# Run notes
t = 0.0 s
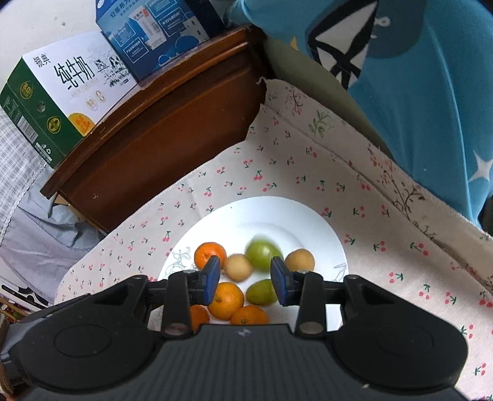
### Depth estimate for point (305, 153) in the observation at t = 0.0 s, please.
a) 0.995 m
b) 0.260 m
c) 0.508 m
b

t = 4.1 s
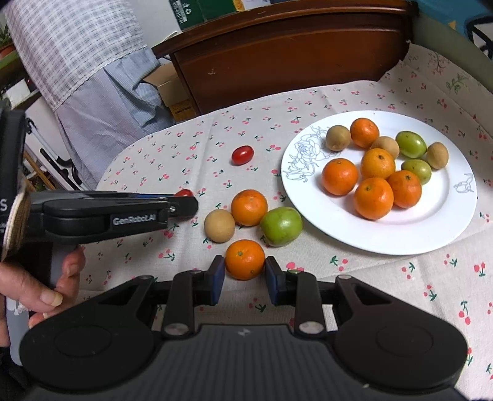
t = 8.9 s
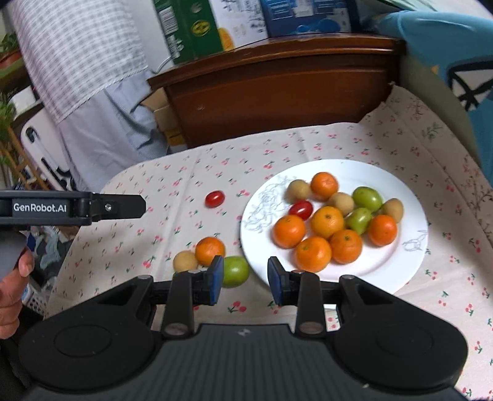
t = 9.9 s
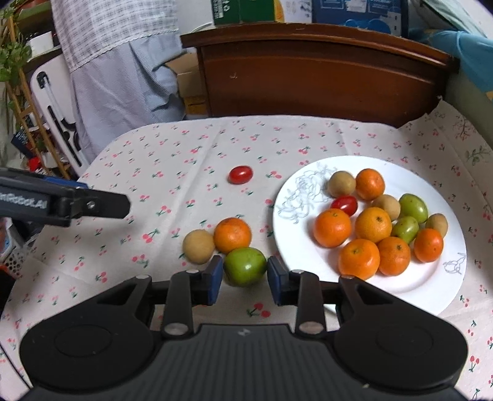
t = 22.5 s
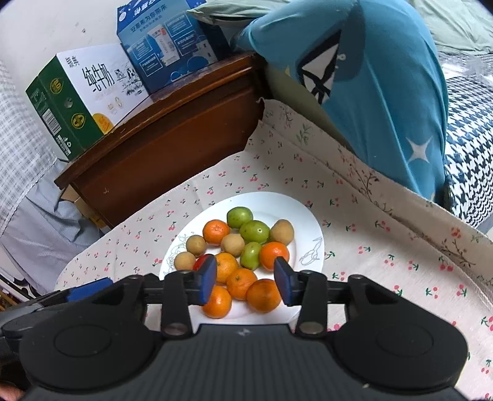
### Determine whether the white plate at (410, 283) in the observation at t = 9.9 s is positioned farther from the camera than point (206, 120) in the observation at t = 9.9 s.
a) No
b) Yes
a

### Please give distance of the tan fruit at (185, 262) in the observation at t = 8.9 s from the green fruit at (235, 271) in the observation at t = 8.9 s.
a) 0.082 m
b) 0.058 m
b

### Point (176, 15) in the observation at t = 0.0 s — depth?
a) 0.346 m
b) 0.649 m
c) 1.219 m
a

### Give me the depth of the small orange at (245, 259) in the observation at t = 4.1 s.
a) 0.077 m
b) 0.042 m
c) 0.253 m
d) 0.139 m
d

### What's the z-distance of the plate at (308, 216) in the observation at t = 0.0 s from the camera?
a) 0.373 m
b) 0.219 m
b

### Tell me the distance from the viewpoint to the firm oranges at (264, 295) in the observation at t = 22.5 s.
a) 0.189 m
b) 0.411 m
a

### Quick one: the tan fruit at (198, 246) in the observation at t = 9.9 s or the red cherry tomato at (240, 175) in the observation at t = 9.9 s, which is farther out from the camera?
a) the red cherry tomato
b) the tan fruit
a

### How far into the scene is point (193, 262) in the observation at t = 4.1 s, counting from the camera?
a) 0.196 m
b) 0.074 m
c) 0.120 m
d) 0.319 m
a

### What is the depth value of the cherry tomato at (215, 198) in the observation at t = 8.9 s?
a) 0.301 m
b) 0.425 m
a

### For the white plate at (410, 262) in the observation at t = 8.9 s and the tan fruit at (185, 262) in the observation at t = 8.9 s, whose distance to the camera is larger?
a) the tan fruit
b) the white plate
a

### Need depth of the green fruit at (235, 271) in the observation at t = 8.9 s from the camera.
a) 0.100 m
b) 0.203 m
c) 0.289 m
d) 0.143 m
b

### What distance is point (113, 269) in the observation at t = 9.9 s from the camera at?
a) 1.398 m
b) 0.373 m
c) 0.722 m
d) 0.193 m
d

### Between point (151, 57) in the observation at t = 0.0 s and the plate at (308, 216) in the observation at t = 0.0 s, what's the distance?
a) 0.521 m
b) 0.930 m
a

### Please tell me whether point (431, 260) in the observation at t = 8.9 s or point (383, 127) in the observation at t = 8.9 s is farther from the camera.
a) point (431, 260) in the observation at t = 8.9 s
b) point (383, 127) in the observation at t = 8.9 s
b

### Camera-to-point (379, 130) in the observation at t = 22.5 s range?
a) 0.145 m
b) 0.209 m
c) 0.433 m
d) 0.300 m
a

